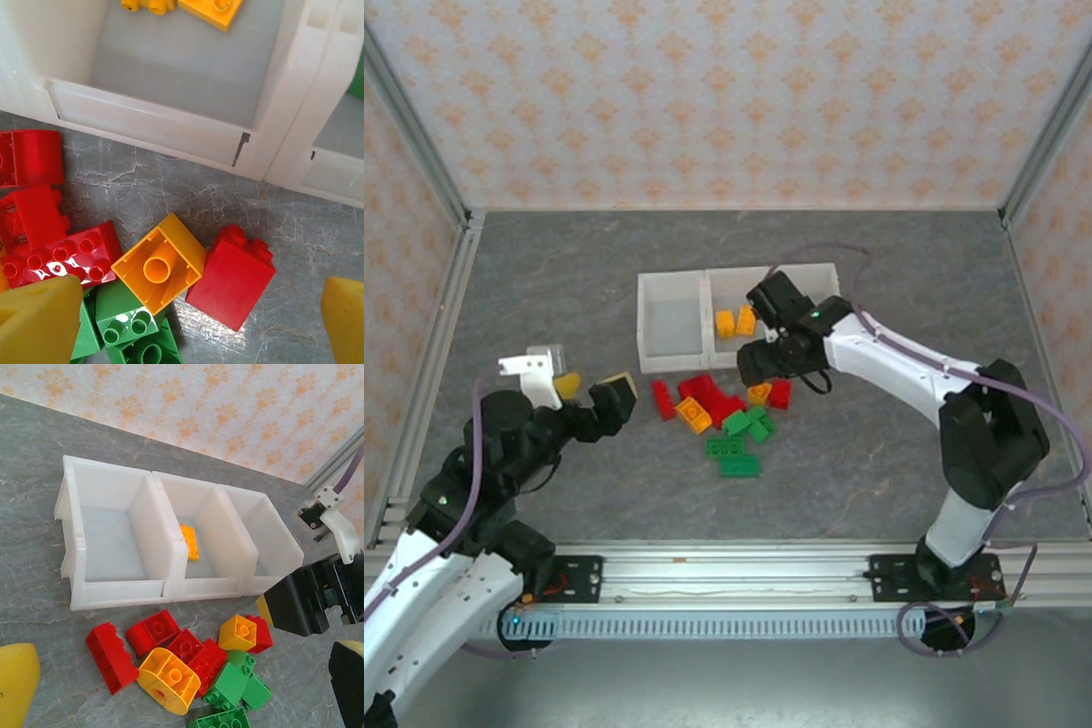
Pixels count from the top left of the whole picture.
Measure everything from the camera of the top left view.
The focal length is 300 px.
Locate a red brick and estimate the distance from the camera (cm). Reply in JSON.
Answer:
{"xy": [230, 277], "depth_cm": 14.7}

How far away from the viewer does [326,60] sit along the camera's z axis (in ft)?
0.290

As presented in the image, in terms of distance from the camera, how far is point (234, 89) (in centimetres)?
17.0

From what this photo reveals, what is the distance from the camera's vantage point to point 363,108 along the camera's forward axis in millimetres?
158

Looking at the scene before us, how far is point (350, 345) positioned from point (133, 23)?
181 millimetres

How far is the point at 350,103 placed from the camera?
159mm

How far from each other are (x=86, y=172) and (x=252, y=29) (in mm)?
130

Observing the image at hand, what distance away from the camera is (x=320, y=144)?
0.163 meters

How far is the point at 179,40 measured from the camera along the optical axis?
17.0cm

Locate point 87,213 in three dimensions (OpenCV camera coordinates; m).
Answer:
(-0.059, 0.020, 0.189)

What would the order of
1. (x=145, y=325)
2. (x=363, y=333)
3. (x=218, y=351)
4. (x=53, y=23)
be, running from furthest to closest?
(x=218, y=351)
(x=145, y=325)
(x=53, y=23)
(x=363, y=333)

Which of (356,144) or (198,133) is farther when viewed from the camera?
(356,144)

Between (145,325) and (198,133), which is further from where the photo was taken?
(145,325)

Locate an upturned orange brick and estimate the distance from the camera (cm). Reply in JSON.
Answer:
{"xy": [159, 262], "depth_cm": 15.0}

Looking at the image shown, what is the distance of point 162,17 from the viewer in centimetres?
17.0

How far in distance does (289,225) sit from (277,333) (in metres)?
0.067

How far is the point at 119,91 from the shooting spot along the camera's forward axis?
0.177 metres

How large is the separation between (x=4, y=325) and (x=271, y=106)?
101mm

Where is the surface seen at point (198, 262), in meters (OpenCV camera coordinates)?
(0.009, 0.040, 0.148)
